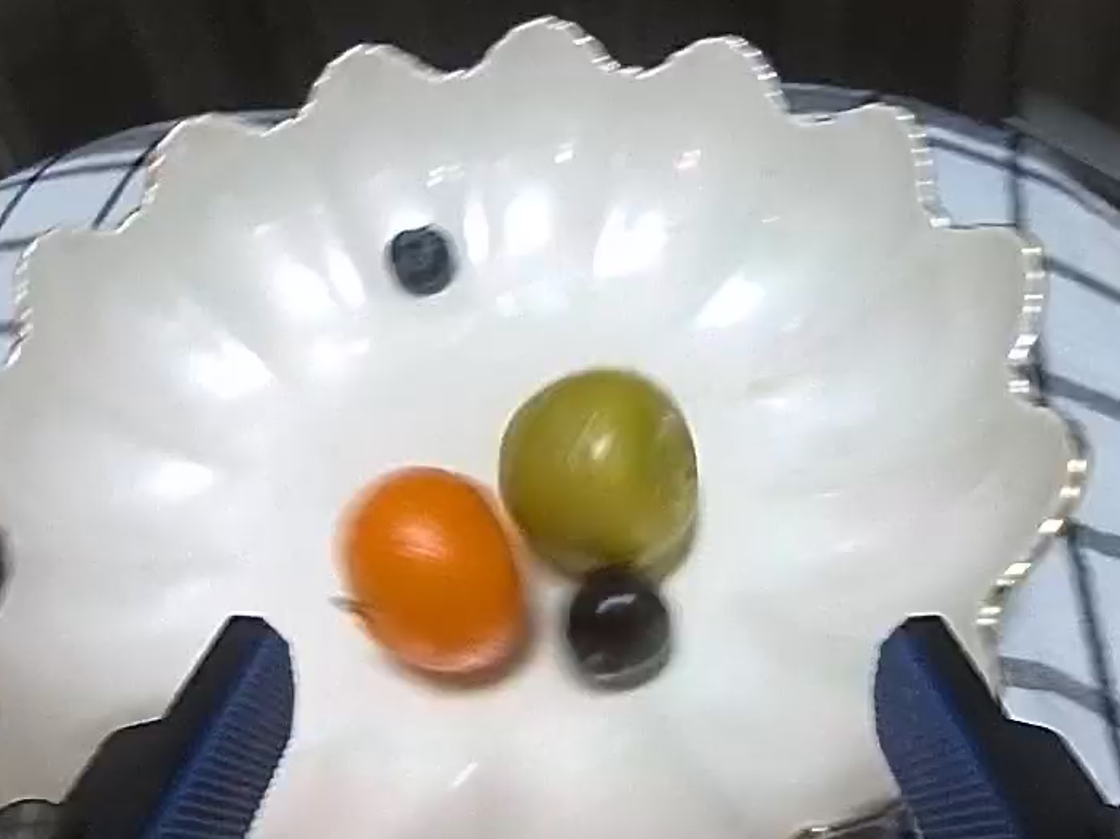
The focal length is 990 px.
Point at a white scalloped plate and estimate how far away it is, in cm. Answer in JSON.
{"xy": [219, 364], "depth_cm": 30.2}
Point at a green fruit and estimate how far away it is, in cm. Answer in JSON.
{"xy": [600, 452], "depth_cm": 21.8}
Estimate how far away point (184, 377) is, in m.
0.294
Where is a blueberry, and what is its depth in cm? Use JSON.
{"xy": [618, 616], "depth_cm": 21.2}
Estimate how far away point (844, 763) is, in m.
0.169
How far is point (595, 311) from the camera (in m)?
0.313
